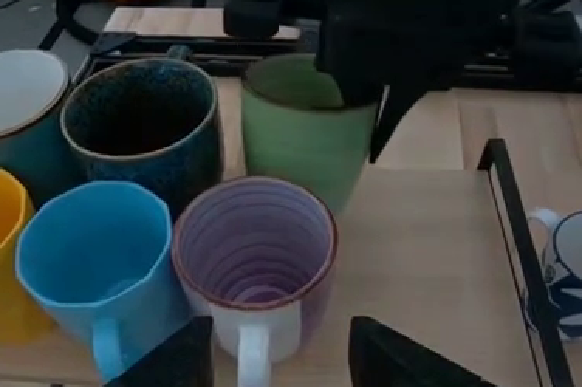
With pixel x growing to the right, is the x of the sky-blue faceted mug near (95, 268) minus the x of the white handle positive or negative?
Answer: Negative.
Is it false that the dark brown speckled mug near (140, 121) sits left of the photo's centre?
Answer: No.
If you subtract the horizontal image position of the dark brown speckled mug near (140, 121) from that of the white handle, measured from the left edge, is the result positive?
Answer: Yes.
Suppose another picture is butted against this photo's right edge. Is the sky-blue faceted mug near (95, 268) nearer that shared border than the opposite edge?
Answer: No.
